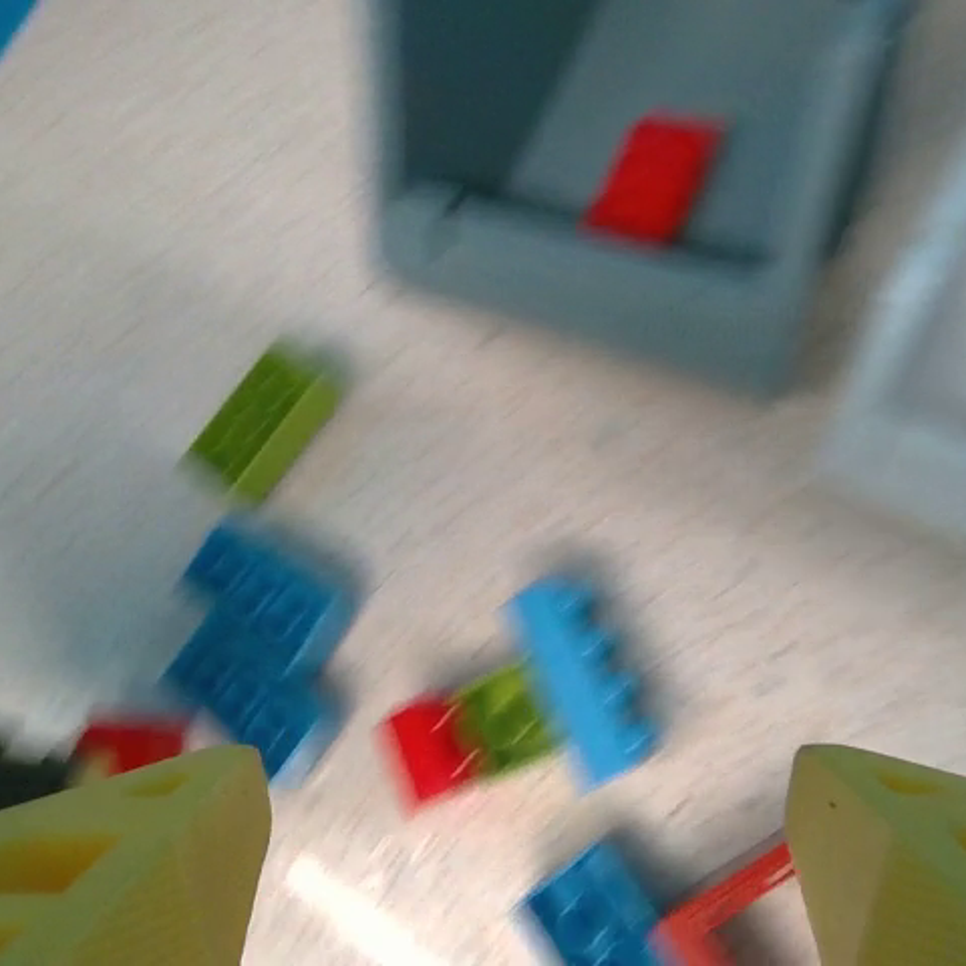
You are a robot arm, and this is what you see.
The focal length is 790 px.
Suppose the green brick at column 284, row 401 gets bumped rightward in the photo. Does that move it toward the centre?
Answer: yes
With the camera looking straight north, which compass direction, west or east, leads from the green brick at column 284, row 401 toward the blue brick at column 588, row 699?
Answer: east
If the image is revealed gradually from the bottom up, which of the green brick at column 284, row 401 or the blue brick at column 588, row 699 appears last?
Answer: the green brick
